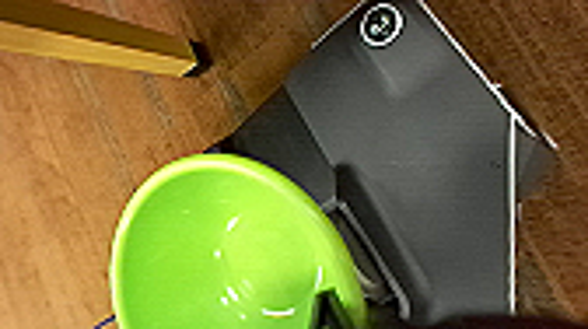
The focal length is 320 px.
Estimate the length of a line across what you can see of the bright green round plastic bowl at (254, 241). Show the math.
Physical size ~ 10.3 cm
Opposite edges: (117, 241), (341, 241)
Size in the image = 341 - 117 = 224 px
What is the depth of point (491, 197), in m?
0.364
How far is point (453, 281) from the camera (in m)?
0.387
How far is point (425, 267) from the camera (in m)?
0.402
